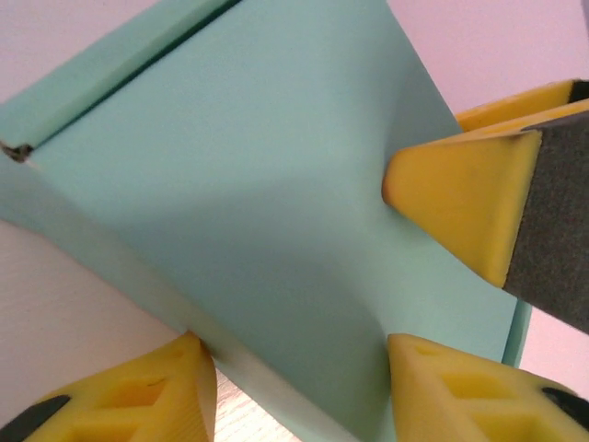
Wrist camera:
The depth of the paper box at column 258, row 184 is 74 mm.
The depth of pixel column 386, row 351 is 95 mm.
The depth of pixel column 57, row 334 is 86 mm.
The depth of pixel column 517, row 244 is 76 mm.
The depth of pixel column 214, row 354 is 92 mm.
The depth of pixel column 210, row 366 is 87 mm.
